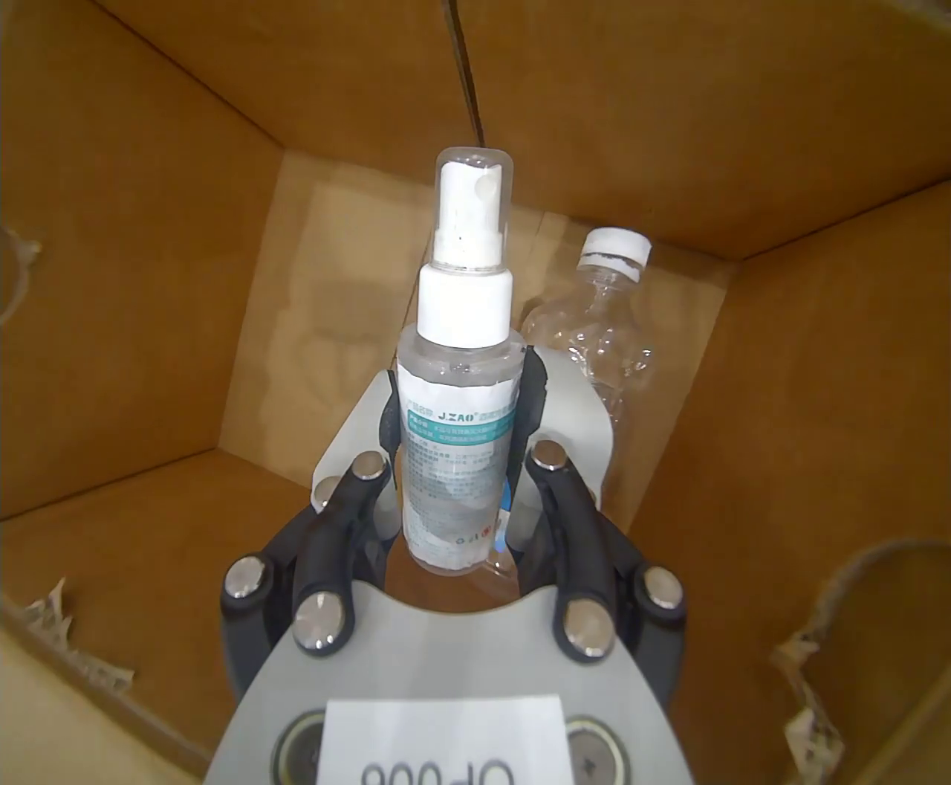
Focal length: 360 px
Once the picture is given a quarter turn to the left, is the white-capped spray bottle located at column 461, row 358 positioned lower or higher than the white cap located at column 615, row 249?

lower

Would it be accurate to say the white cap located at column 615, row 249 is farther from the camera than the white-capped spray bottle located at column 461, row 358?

yes

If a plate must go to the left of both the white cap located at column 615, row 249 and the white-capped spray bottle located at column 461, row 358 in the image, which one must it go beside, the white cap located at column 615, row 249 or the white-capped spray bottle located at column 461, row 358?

the white-capped spray bottle

